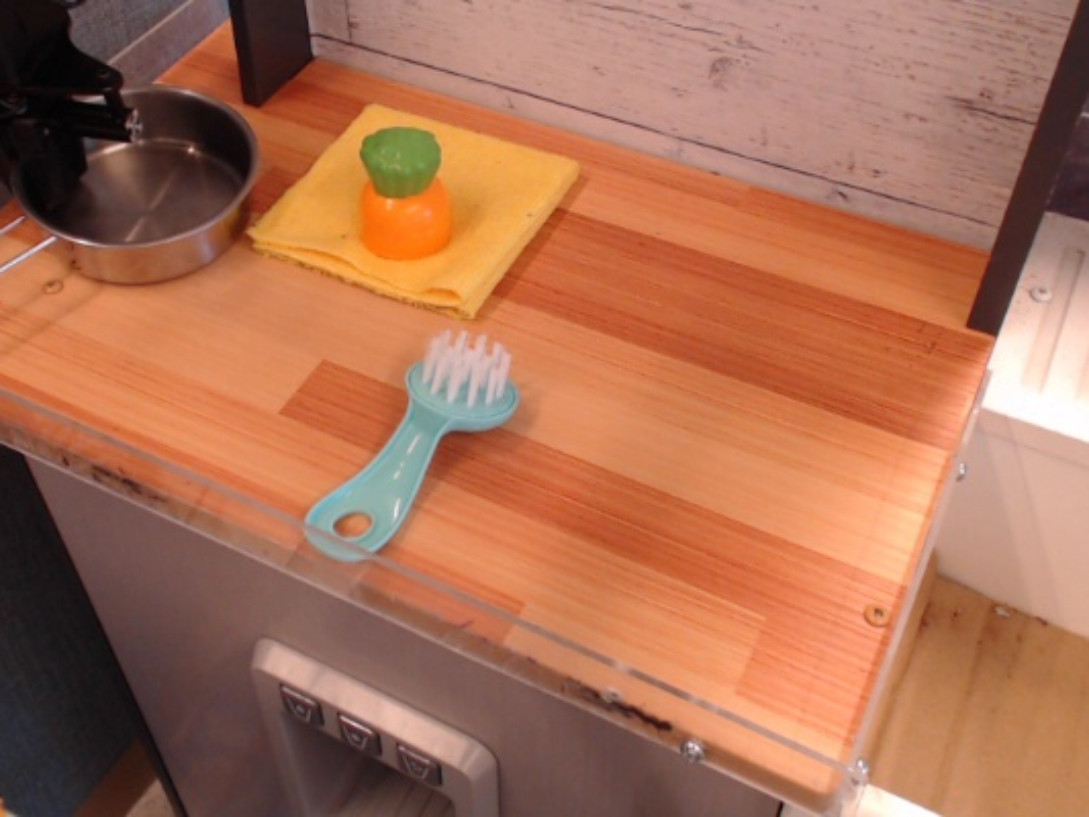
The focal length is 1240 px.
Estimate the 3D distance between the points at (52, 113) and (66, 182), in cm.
3.5
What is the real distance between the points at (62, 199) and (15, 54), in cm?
7.1
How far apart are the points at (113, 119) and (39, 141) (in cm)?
3.2
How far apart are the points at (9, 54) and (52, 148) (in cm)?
4.3
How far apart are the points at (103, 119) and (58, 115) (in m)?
0.019
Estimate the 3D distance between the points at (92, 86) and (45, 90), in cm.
1.9
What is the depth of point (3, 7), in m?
0.464
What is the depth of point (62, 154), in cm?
50.8
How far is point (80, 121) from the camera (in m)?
0.497
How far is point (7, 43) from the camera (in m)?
0.470
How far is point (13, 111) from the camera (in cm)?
50.2
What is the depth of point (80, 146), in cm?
53.1
